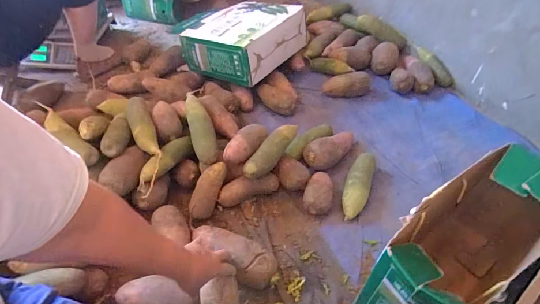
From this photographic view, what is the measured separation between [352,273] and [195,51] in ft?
2.49

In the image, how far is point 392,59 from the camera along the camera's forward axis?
1.08 meters

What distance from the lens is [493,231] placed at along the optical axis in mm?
697

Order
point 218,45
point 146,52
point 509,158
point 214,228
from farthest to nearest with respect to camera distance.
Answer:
1. point 146,52
2. point 218,45
3. point 214,228
4. point 509,158

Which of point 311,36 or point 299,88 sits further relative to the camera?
point 311,36

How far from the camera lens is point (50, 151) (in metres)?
0.25

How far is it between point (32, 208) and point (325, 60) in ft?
3.50

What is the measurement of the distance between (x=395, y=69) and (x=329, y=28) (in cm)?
33.0

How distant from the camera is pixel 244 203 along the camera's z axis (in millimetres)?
822

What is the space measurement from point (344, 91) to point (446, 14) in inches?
15.40

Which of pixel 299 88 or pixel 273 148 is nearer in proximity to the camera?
pixel 273 148

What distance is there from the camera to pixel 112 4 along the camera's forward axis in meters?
1.34

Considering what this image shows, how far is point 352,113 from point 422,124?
207mm

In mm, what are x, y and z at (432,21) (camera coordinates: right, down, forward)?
(539, -431, 1089)

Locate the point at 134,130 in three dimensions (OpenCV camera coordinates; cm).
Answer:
(-32.1, -5.1, 78.0)

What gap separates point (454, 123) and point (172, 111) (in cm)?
81.7

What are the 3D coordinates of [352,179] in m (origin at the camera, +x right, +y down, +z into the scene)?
(0.205, 0.068, 0.815)

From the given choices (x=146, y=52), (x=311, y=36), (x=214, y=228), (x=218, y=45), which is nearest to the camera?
(x=214, y=228)

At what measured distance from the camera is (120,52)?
1.16 m

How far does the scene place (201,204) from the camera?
76.3cm

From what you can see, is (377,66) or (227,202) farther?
(377,66)

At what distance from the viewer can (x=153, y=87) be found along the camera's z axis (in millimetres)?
969

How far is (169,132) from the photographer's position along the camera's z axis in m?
0.83
